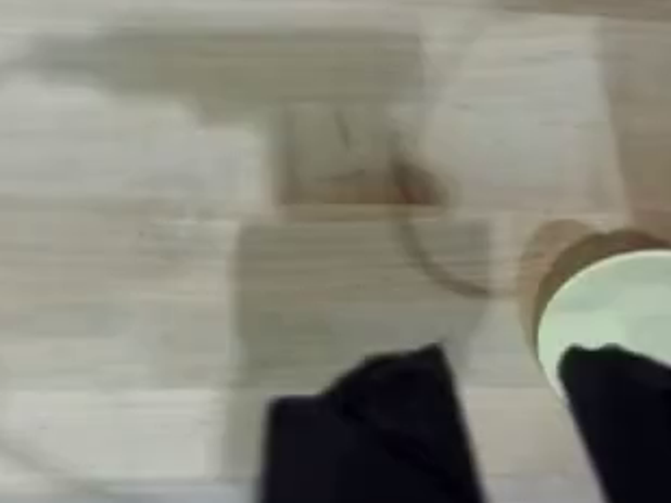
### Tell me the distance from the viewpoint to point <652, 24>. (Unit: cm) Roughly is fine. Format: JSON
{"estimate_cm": 39}

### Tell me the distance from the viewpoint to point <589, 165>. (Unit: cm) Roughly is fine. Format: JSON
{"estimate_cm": 40}

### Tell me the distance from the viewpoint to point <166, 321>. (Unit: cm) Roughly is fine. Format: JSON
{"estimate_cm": 37}

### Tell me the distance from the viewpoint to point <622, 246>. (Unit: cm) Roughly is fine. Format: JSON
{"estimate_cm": 40}

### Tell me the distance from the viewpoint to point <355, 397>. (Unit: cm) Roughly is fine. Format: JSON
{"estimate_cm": 17}

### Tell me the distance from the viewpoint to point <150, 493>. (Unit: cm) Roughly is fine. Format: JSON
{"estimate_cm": 38}

